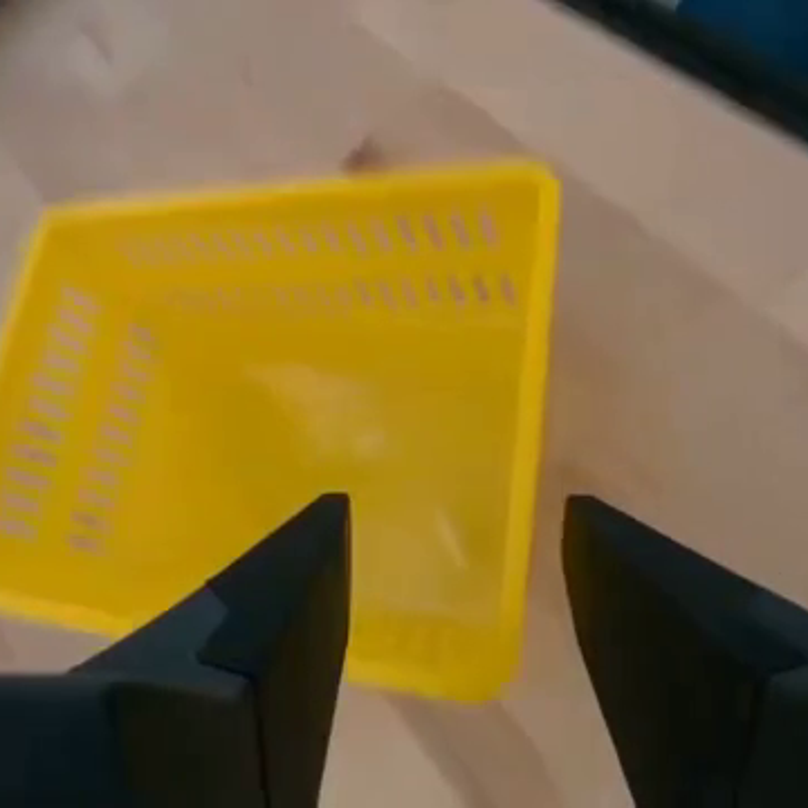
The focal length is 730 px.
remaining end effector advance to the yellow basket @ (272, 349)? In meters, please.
0.133 m along the approach axis.
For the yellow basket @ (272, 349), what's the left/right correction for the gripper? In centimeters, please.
About 4.9 cm left.
